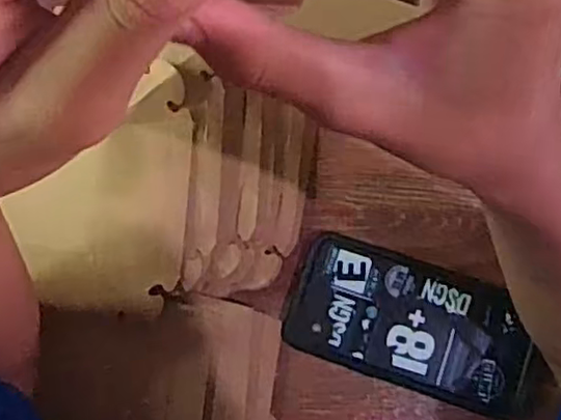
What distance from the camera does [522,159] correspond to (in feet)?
0.63

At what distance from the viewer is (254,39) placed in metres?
0.15

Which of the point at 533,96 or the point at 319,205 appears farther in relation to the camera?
the point at 319,205

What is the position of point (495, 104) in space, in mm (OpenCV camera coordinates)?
(54, -27, 167)

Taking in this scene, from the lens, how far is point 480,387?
394mm

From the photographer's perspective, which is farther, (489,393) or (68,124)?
(489,393)

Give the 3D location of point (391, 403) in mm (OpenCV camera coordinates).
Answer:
(67, 118, 405)

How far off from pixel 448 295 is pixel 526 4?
28.6 centimetres

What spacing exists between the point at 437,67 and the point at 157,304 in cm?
26.8

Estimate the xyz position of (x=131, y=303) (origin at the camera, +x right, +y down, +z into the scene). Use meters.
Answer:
(-0.086, 0.054, 0.386)

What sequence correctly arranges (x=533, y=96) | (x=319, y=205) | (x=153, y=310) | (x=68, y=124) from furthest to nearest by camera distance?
(x=319, y=205) → (x=153, y=310) → (x=533, y=96) → (x=68, y=124)

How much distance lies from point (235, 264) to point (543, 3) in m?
0.28

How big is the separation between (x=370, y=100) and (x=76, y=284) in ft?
0.87

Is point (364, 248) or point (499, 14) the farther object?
point (364, 248)

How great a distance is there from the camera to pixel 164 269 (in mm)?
383

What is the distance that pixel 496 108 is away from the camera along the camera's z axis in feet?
0.55

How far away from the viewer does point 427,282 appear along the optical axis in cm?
40.7

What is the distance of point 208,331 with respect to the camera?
0.39 metres

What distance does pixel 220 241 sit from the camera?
39.1 centimetres

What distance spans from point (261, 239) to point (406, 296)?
0.10 metres

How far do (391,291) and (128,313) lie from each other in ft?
0.51

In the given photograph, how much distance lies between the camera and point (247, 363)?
397mm

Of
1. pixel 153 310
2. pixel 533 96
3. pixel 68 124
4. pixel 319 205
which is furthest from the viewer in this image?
pixel 319 205
